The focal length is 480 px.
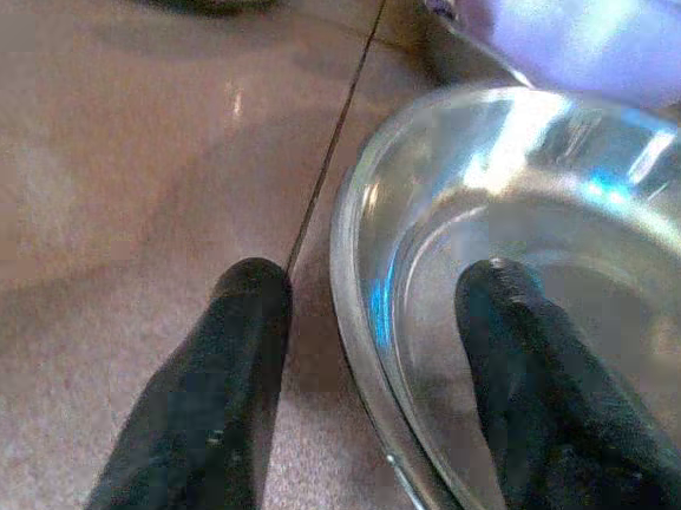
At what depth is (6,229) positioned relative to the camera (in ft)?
0.383

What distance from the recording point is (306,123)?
0.581 feet

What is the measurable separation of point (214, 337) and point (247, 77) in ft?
0.464

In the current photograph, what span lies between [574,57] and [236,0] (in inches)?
5.33

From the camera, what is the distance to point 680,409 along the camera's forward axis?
5.48 inches

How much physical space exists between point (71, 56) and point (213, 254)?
0.101m

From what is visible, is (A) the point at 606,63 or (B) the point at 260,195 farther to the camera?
(A) the point at 606,63

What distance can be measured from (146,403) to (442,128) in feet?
0.377

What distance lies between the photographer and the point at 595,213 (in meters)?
0.175

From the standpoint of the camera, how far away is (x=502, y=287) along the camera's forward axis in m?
0.087

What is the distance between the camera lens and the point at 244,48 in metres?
0.199

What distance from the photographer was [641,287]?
0.165 m

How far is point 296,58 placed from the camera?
0.674 feet

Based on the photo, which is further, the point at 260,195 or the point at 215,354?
the point at 260,195

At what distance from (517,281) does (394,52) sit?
176mm

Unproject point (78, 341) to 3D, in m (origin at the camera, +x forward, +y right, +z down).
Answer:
(0.104, -0.058, 0.019)

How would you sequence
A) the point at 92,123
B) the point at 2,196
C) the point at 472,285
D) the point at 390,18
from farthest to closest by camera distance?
the point at 390,18 > the point at 92,123 > the point at 2,196 > the point at 472,285

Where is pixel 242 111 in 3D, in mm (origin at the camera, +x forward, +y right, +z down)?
(172, -36, -52)

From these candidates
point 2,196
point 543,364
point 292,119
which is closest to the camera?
point 543,364

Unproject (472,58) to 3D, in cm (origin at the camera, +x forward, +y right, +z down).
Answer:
(18.4, 5.1, -7.6)

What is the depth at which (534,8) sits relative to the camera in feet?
0.577

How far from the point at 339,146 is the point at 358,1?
0.429 feet

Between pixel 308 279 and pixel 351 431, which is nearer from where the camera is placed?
pixel 351 431
